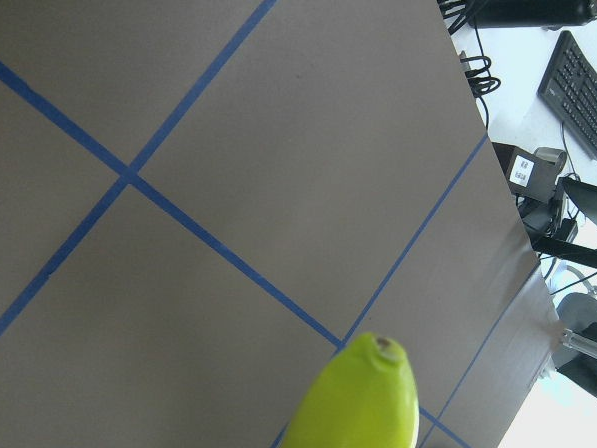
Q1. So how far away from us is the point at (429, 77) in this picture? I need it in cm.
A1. 60.8 cm, roughly.

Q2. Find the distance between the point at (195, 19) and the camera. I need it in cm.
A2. The point at (195, 19) sits about 39.5 cm away.

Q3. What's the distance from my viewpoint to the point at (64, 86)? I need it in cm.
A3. The point at (64, 86) sits about 34.8 cm away.

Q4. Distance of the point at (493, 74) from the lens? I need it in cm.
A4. Depth: 87.7 cm.

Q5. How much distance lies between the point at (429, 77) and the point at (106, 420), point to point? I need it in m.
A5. Roughly 0.548 m in a straight line.

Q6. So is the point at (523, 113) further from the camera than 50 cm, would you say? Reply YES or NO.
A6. YES

